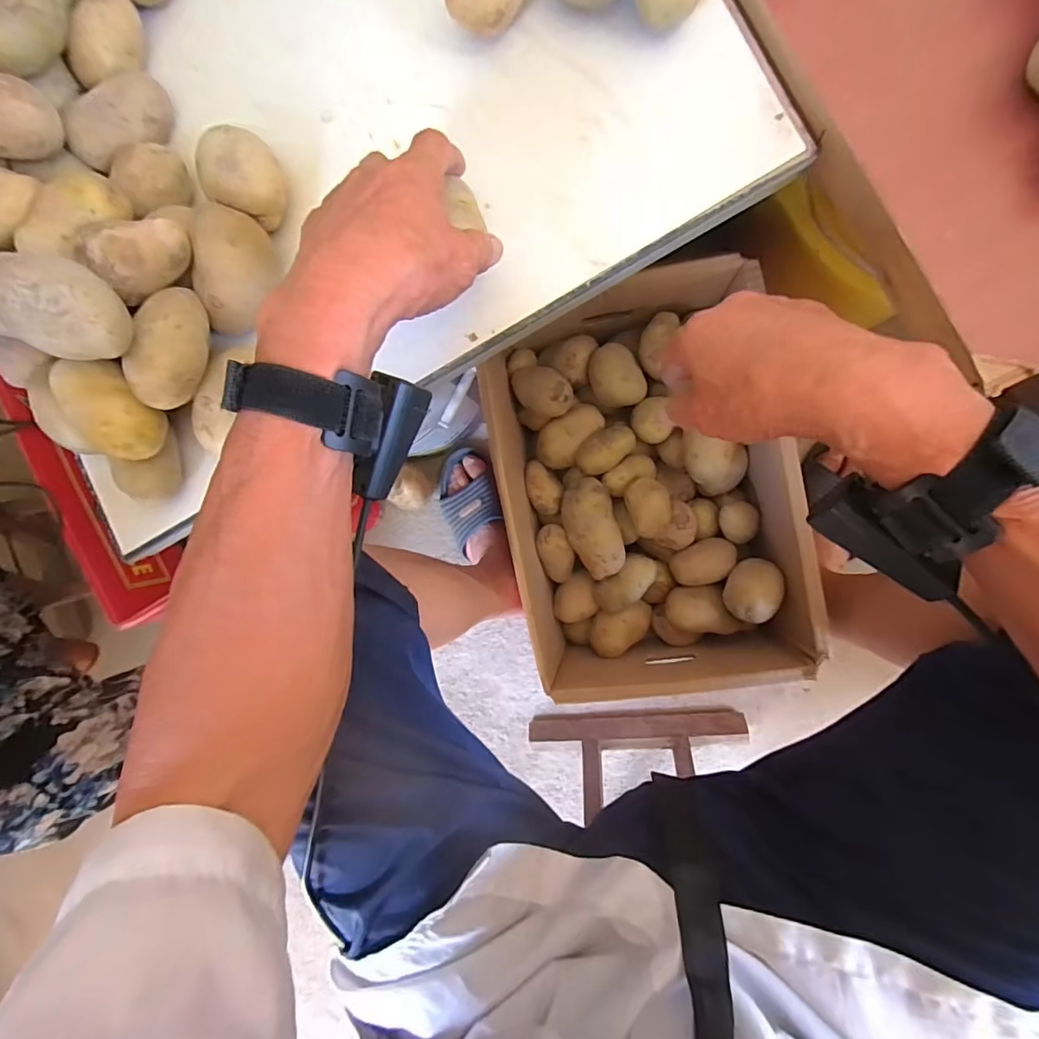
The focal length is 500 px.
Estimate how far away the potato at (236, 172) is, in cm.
36.3
